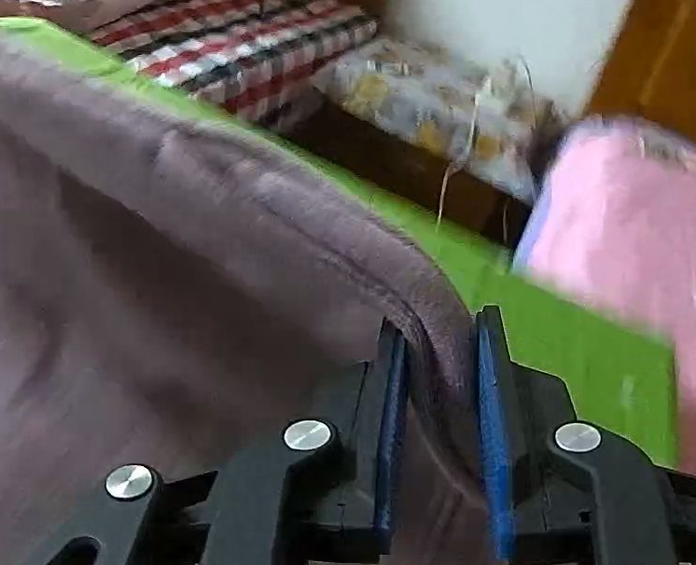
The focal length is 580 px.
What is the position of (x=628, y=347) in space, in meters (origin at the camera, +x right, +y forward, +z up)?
(0.227, 0.435, -0.060)

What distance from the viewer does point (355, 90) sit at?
1.195m

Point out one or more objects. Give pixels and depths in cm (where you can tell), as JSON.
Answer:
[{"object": "covered nightstand", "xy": [436, 101], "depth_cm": 120.8}, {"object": "pants", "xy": [81, 222]}]

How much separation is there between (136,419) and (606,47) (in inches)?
58.51

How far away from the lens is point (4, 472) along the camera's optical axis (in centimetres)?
17.5

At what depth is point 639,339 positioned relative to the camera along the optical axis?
44.5 cm

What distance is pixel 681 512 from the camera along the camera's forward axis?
6.4 cm

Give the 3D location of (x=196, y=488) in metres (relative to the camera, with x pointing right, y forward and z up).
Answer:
(-0.022, 0.077, -0.030)

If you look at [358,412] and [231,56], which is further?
[231,56]

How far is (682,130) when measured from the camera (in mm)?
1166

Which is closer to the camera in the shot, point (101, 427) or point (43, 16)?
point (101, 427)

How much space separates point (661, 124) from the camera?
46.67 inches

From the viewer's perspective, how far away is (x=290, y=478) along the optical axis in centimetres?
7.5

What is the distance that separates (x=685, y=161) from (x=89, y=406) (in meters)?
1.203

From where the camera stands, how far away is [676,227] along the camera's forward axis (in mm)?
820

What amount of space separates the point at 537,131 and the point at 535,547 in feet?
4.337

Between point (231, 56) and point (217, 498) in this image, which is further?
point (231, 56)

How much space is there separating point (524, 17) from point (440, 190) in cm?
56.3
